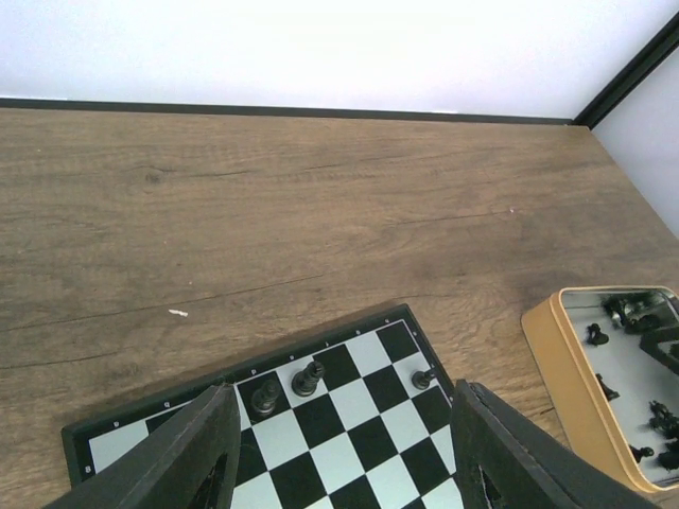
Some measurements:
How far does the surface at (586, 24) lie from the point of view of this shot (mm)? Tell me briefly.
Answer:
The surface at (586, 24) sits 598 millimetres from the camera.
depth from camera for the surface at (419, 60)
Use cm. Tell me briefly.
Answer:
Along the camera's viewing axis, the surface at (419, 60) is 55.3 centimetres out.
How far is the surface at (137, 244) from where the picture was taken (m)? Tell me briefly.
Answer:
The distance from the camera to the surface at (137, 244) is 0.358 metres.
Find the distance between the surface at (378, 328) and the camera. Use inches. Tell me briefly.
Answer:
The surface at (378, 328) sits 14.5 inches from the camera.
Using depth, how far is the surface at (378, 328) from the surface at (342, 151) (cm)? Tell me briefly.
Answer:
The Euclidean distance from the surface at (378, 328) to the surface at (342, 151) measures 23.8 centimetres.
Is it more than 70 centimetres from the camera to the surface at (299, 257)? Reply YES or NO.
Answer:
NO
